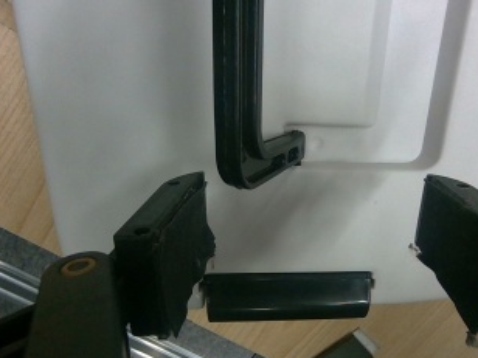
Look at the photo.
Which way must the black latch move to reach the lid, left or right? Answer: Left
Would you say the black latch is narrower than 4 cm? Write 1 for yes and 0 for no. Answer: 1
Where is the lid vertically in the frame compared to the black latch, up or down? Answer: Up
